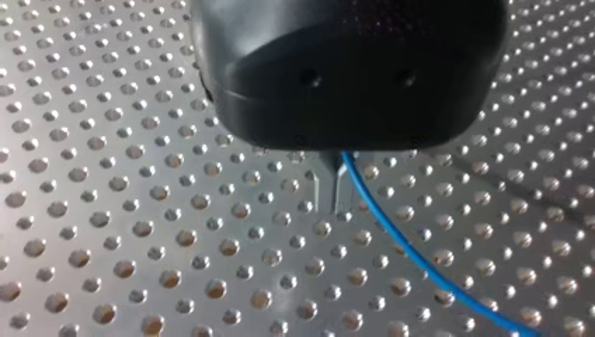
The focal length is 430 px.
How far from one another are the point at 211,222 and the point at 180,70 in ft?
0.340

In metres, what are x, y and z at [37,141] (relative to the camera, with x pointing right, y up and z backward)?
(-0.134, 0.021, -0.216)

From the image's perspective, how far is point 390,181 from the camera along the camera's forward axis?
226 millimetres

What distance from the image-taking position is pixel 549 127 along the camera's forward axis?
261 mm

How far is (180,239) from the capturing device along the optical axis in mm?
198

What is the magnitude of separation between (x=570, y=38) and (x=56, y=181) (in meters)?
0.348

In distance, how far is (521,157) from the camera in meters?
0.245

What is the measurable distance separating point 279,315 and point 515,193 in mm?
143

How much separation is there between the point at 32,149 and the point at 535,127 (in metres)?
0.281

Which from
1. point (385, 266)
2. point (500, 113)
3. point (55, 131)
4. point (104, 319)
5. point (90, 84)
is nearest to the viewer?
point (104, 319)

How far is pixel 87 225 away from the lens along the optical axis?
0.641 ft

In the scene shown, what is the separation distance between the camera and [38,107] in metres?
0.227

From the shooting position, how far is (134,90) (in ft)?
0.800

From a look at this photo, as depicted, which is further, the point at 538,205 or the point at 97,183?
the point at 538,205

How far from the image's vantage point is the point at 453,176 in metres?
0.233

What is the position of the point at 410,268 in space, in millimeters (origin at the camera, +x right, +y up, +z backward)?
(51, -41, -201)

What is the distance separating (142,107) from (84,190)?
0.191ft

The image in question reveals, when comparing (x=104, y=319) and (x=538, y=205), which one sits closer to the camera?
(x=104, y=319)

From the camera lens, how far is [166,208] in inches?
8.02

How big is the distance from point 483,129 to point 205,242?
0.173 m

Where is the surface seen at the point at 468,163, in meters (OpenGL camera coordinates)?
(0.092, 0.010, -0.239)

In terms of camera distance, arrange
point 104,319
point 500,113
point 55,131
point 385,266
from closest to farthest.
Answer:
point 104,319 < point 385,266 < point 55,131 < point 500,113

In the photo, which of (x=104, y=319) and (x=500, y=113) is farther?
(x=500, y=113)
